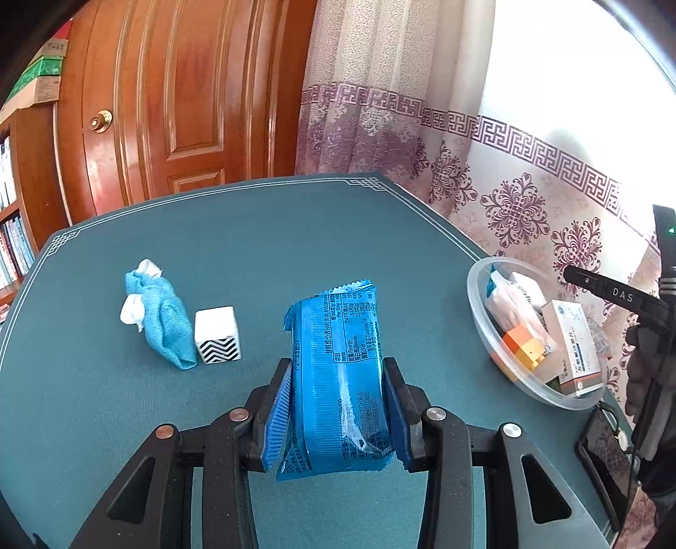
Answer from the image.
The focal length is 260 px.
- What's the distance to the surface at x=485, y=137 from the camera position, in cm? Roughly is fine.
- 31 centimeters
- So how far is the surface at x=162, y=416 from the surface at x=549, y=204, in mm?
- 565 millimeters
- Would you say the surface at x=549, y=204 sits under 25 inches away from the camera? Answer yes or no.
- Yes
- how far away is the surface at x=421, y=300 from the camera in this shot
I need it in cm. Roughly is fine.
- 27 centimeters
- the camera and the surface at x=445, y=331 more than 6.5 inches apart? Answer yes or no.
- Yes
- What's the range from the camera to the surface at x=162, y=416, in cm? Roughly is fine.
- 14 centimeters
